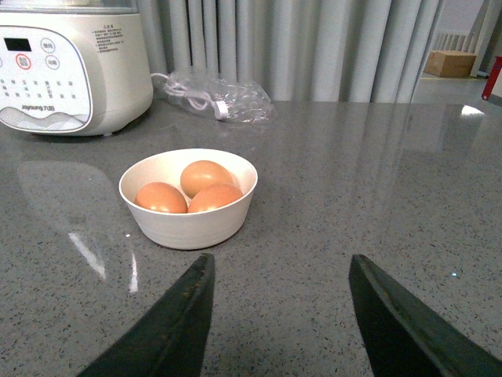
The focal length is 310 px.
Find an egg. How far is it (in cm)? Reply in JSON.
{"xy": [159, 196], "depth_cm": 25.3}
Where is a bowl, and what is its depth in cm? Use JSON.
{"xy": [201, 229], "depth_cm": 23.8}
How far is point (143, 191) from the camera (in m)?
0.26
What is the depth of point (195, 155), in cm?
32.1
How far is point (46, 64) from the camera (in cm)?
38.3
